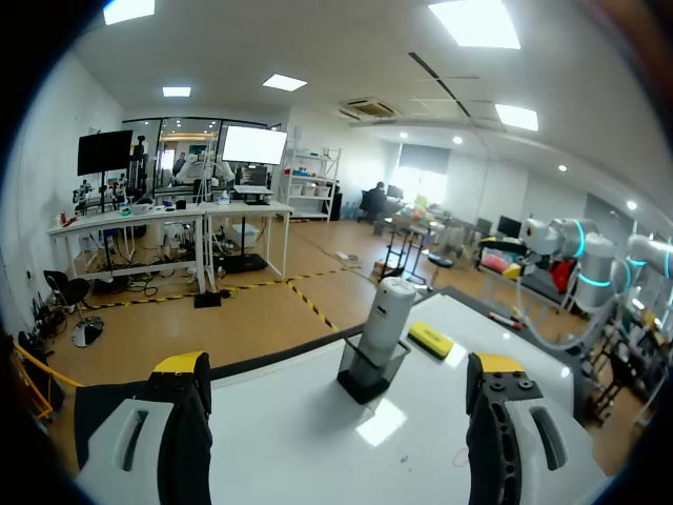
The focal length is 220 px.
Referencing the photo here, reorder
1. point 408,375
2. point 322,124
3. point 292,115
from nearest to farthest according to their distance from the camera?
point 408,375 → point 292,115 → point 322,124

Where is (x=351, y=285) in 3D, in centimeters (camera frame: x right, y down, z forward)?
(11.0, 27.7, 239.5)

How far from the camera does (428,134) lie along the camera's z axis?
12.853 ft

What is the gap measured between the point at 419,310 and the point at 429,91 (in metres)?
3.148

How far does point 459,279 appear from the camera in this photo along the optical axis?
10.539 feet

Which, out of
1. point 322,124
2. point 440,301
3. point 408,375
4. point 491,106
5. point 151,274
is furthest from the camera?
point 322,124

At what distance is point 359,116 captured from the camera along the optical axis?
163.36 inches

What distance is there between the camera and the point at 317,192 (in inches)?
189.00

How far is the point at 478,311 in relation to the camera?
64.3 cm

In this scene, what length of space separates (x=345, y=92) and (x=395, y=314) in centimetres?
391.0

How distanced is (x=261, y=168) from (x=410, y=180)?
4081mm

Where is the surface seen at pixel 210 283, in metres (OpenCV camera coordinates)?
(-1.172, 0.211, 1.749)

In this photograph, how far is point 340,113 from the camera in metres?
4.110

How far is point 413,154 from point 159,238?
5564mm

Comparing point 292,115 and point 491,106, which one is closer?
point 491,106

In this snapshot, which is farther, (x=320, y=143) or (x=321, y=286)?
(x=320, y=143)

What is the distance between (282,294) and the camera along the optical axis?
196.8 centimetres

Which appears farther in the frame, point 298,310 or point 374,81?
point 374,81

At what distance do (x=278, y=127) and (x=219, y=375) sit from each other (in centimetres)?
534.4

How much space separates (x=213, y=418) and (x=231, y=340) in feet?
4.111

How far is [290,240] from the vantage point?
3449 millimetres

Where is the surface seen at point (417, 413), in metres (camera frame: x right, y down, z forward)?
(0.125, 0.251, 0.284)

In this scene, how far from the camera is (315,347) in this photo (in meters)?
0.407
